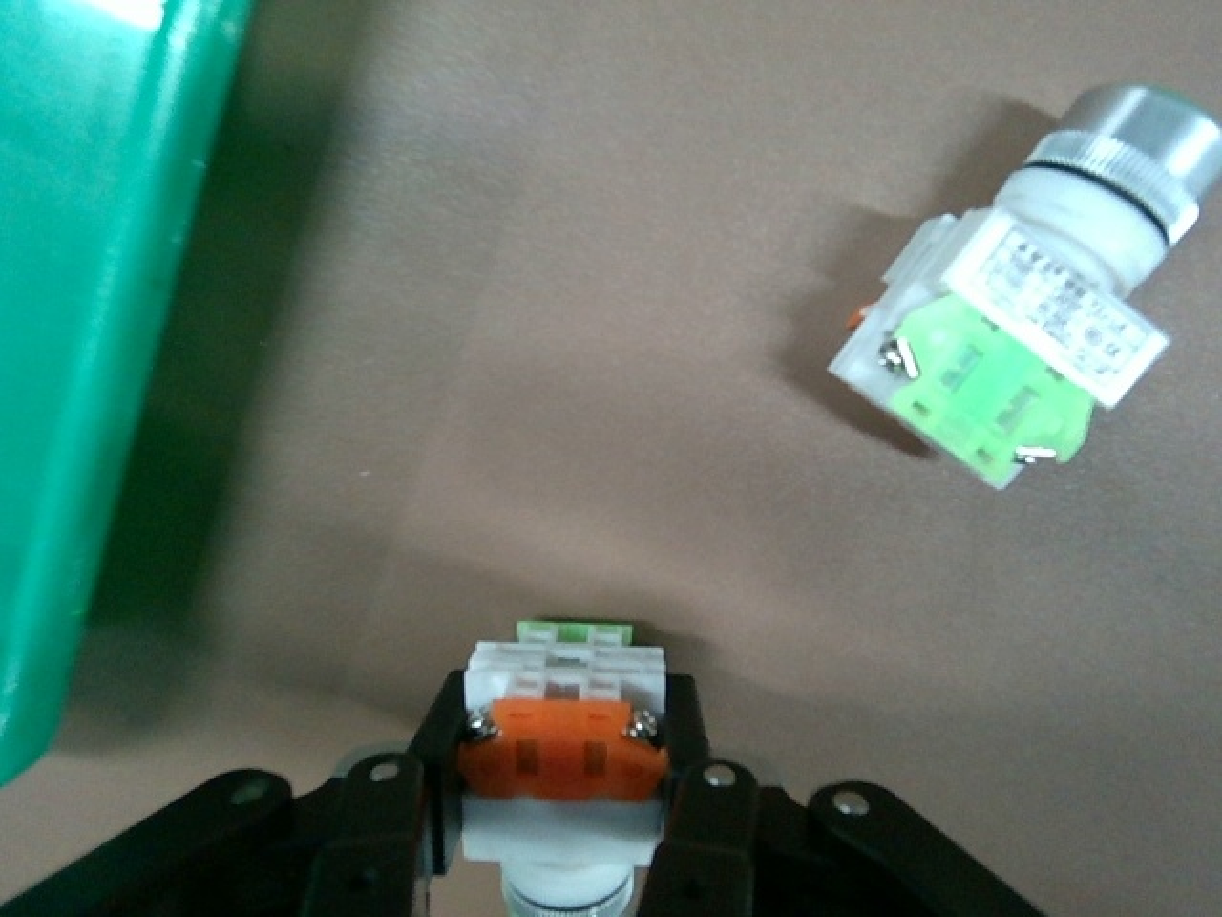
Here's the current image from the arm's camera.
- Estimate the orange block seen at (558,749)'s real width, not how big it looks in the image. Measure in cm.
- It's about 1.7 cm across.
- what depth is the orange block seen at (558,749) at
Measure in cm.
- Roughly 12.8 cm from the viewpoint.
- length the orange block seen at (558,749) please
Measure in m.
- close to 0.036 m
